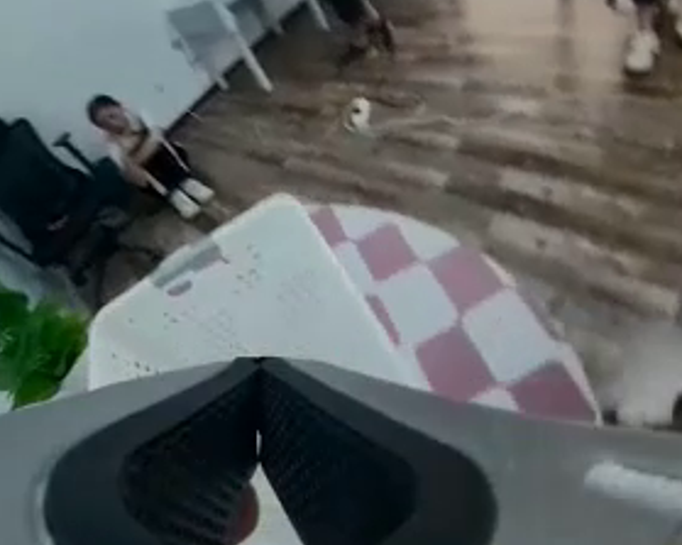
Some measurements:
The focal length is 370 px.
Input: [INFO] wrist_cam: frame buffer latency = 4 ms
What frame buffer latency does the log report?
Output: The log reports a frame buffer latency of 4 ms.
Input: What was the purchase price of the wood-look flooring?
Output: Cannot be determined from the photo.
Input: Tell me if the surface at (519, 323) is beyond 32 cm from the camera. True or false?
Output: true
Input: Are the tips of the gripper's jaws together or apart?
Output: The tips of the gripper's jaws are together.
Input: What's the range from the camera to the surface at (108, 138)?
Output: 160 cm
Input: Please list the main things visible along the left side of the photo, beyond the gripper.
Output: Black office chair, seated person, green leafy plant
Input: State how much farther from the camera the surface at (262, 52) is than the basket @ (223, 284).
Output: 219 cm
